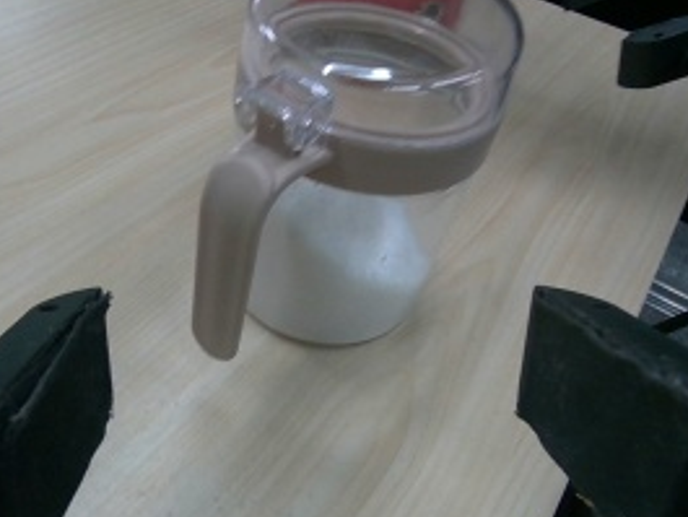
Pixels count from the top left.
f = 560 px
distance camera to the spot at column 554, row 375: 9.1 cm
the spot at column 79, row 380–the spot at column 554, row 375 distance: 7.3 cm
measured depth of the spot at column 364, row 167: 14.7 cm
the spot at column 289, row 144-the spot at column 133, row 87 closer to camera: the spot at column 289, row 144
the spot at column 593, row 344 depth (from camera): 8.4 cm
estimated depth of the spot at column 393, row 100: 15.5 cm
